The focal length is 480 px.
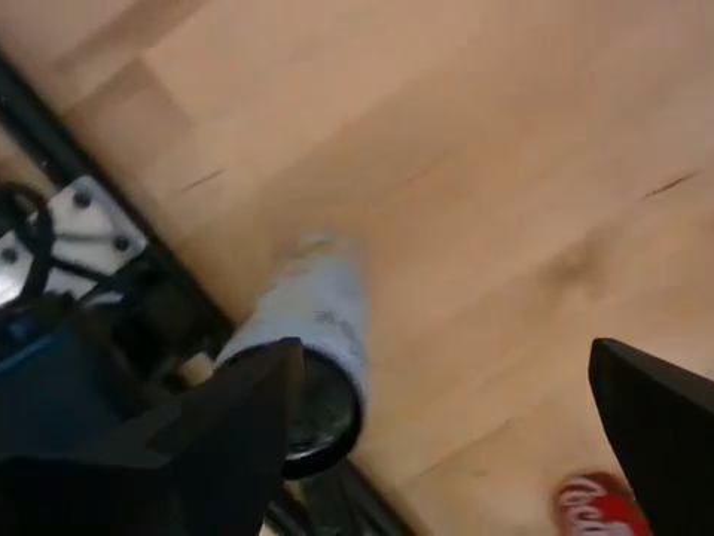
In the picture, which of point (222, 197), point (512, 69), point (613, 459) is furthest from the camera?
point (613, 459)

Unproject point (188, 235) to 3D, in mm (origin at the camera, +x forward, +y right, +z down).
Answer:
(308, -103, -20)

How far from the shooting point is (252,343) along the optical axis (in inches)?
6.20

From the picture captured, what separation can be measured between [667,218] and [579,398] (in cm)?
14.2

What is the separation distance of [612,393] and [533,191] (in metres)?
0.226

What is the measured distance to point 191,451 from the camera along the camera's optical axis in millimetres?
65

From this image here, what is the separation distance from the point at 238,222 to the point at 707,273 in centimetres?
31.6

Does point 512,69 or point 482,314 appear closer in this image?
point 512,69

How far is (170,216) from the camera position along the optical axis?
0.304m

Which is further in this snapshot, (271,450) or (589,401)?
(589,401)

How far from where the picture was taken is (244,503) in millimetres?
80

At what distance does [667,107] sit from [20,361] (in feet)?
1.140

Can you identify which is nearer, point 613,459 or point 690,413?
point 690,413

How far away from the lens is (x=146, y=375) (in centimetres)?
24.4

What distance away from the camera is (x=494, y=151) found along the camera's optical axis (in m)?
0.289

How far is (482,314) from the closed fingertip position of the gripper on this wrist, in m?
0.224

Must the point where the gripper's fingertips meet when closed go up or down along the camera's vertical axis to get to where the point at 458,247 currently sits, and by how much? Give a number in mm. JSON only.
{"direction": "up", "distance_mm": 33}

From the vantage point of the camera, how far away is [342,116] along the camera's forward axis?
285 millimetres

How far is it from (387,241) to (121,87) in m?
0.175

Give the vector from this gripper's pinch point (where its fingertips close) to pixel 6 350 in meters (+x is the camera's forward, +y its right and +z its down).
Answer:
(0.071, -0.143, 0.009)

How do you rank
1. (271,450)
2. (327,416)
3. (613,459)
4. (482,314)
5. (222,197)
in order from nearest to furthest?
(271,450)
(327,416)
(222,197)
(482,314)
(613,459)

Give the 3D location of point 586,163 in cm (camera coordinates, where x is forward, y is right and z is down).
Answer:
(29.0, 14.4, -6.6)

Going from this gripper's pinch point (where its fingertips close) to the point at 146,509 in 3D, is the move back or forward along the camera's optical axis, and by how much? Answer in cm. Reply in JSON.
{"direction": "back", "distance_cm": 5.2}

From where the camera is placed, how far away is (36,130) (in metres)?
0.275

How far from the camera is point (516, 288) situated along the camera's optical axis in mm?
316

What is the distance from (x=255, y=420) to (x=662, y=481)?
0.069m

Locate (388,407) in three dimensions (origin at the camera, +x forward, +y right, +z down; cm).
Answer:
(34.5, 2.4, 10.0)
